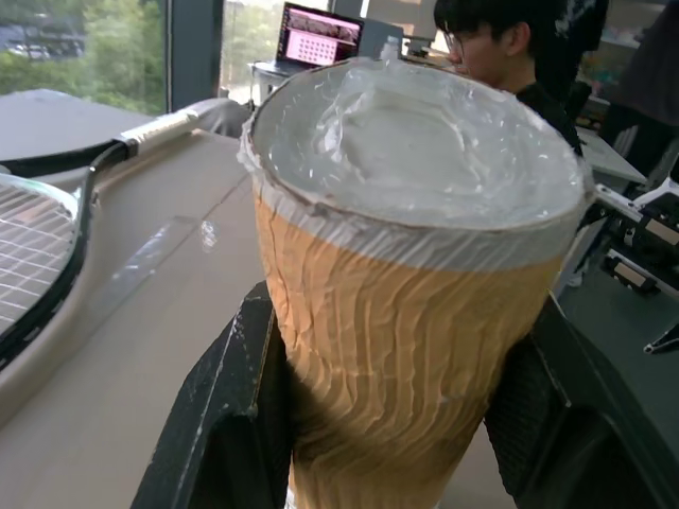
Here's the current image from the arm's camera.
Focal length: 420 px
Question: What depth would a depth sensor at the camera report for the spot at pixel (523, 275) in meters?
Answer: Roughly 0.056 meters from the viewpoint.

Question: I'd like to know which is nearer the camera: the spot at pixel (73, 336) or the spot at pixel (335, 136).
Answer: That would be the spot at pixel (335, 136).

Question: How far into the scene is the spot at pixel (446, 164), counting from the camera in meters?
Answer: Close to 0.064 meters.

Question: Distance between the spot at pixel (533, 330) and the spot at pixel (446, 164) please
[meters]
Answer: Around 0.028 meters.

Question: Tell me how far into the scene the spot at pixel (355, 393) sits, measured from the camera. [meters]
Answer: 0.061 meters or so.

